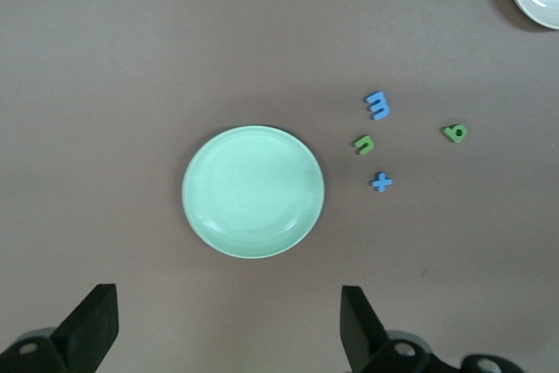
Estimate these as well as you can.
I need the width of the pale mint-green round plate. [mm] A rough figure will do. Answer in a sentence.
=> The real-world width of the pale mint-green round plate is close to 201 millimeters.
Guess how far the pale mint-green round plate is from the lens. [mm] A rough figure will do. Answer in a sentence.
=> The pale mint-green round plate sits 560 millimeters from the camera.
